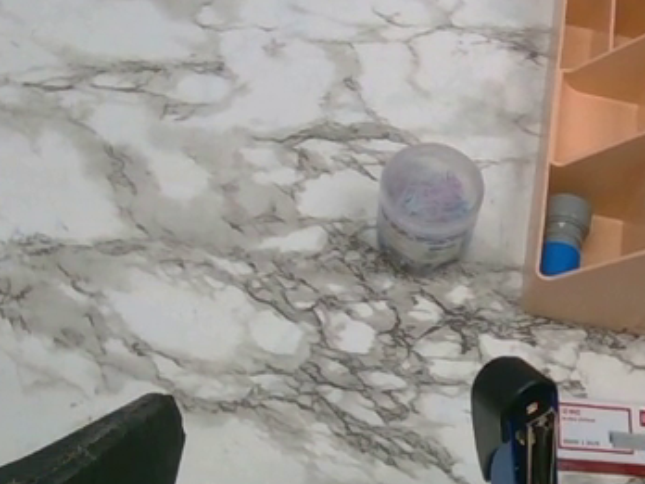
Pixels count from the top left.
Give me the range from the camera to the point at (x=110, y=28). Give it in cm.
About 59 centimetres from the camera.
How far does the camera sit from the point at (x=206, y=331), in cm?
The camera is 46 centimetres from the point at (x=206, y=331).
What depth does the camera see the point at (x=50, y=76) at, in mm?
Close to 564 millimetres.
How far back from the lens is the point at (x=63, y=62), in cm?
Approximately 57 centimetres.
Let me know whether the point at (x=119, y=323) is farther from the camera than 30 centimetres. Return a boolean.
True
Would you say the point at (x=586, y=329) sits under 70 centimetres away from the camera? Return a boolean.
True
